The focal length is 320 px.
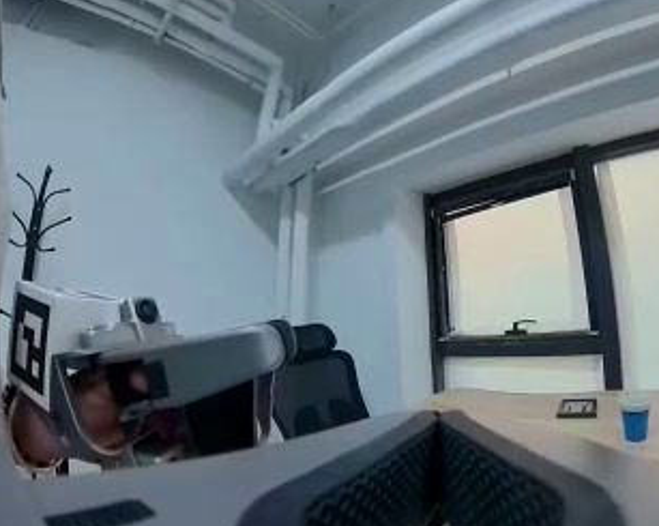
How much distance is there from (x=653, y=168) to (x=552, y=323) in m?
0.870

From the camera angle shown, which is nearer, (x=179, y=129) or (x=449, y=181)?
(x=449, y=181)

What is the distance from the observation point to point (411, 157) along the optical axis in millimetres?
1654

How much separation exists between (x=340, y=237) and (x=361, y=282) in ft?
1.190

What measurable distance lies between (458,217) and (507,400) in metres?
1.051

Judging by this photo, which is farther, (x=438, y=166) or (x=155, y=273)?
(x=155, y=273)

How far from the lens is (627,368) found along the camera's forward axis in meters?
0.948

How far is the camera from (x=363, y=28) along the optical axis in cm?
204.1

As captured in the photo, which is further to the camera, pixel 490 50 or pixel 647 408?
pixel 490 50

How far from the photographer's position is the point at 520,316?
1391 mm

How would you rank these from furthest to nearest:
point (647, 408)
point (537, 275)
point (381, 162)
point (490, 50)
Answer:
point (381, 162)
point (537, 275)
point (490, 50)
point (647, 408)

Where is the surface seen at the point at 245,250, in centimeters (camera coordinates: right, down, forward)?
(-58.4, -8.7, 236.1)

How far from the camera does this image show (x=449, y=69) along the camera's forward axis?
1087 millimetres

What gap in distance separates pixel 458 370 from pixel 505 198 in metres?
0.965

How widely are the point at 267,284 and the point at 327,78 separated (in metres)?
1.559

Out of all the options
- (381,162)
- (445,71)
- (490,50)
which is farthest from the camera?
(381,162)

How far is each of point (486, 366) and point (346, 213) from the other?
1217 millimetres

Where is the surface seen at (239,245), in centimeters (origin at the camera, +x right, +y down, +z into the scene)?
(-62.3, -11.5, 233.6)

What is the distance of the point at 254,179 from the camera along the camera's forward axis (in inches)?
91.63

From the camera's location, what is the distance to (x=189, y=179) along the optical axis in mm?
2171

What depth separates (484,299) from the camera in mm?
1569

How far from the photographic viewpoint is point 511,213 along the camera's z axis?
147.2 centimetres

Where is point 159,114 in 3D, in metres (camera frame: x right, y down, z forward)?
(-1.159, -0.936, 2.068)
